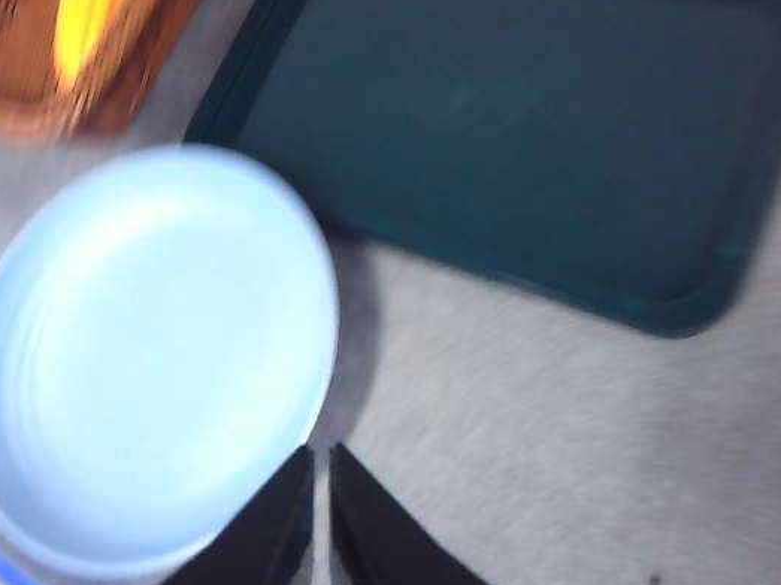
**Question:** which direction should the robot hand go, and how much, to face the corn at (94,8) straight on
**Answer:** Adjust 11.5cm to the left and 8.7cm up.

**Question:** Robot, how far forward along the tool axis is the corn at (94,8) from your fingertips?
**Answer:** 27.4cm more.

